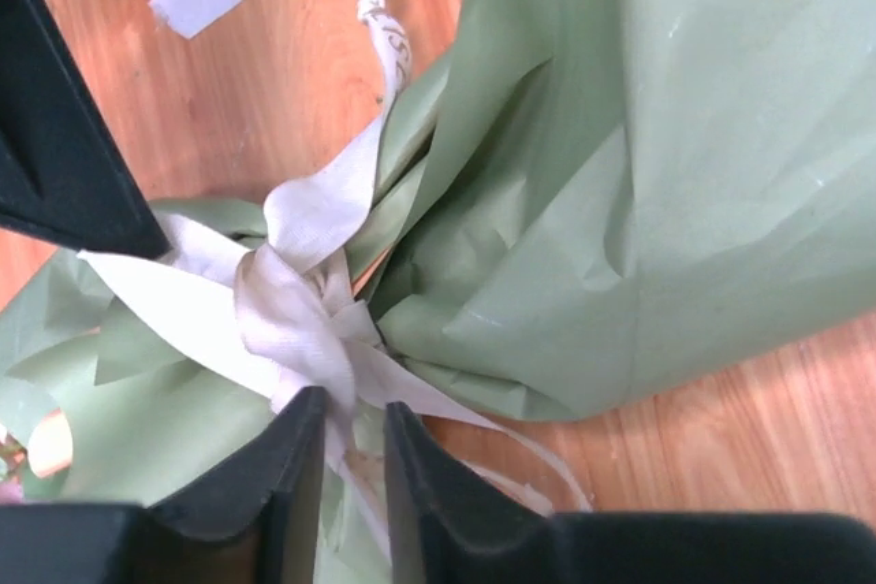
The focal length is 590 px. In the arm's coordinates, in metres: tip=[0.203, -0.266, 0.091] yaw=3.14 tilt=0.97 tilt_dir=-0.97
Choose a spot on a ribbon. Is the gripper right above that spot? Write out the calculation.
Ribbon: at (291, 308)
Where the gripper would land: (353, 407)
Gap right in the picture ≈ -0.016 m
Gap up in the picture ≈ 0.024 m
Picture right, in the arm's axes = (cos(yaw), sin(yaw)) = (cos(3.14), sin(3.14)) = (-1.000, 0.002)
Picture up, in the arm's axes = (-sin(yaw), cos(yaw)) = (-0.002, -1.000)
Move = gap right × picture right + gap up × picture up = -0.016 × (-1.000, 0.002) + 0.024 × (-0.002, -1.000) = (0.016, -0.024) m
Goal = tip + move = (0.203, -0.266) + (0.016, -0.024) = (0.219, -0.290) m
Length of the move = √(0.016² + (-0.024)²) = 0.029 m
Lined up (within 0.02 m)? 0.029 ≥ 0.02, so no
